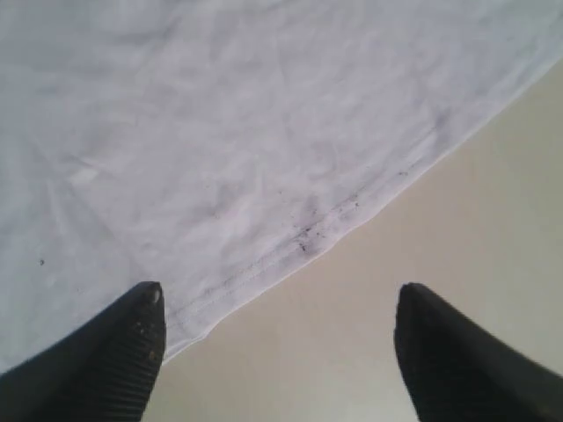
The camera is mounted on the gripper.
The hem @ column 308, row 232 appears at a camera distance of twelve inches.
The hem @ column 308, row 232 is positioned to the gripper's right.
